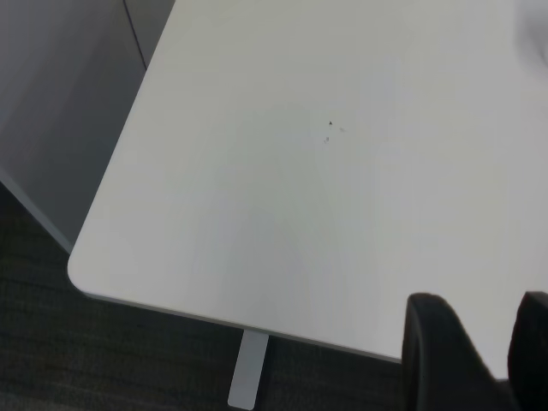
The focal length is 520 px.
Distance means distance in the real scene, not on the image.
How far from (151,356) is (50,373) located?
0.265 metres

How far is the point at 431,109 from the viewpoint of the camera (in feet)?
1.892

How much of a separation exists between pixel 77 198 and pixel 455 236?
0.740 m

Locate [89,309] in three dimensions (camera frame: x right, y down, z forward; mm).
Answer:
(-530, 273, 1471)

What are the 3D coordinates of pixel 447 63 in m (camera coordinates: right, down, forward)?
(0.191, -0.169, 0.603)

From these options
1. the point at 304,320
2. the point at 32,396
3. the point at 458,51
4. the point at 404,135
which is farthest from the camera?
the point at 32,396

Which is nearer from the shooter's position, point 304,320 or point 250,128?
point 304,320

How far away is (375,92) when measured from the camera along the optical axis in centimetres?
58.8

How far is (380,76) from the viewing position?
0.598 meters

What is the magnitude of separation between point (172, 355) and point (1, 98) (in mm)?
867

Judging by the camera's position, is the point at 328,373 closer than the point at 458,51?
No

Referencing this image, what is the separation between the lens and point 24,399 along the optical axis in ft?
4.478

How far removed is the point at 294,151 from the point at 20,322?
1.215 m

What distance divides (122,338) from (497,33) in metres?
1.194

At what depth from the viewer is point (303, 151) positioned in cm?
55.8

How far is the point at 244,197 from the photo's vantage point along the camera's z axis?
0.535 metres

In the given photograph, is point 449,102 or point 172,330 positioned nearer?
point 449,102

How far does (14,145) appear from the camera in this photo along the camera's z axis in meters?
0.786

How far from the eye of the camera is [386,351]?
465 millimetres

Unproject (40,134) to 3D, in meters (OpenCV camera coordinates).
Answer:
(-0.381, -0.123, 0.843)

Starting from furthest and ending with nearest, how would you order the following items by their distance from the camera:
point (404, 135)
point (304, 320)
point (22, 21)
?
point (22, 21) > point (404, 135) > point (304, 320)

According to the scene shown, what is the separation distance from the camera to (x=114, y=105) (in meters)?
1.046

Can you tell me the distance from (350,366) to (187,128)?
3.265 ft
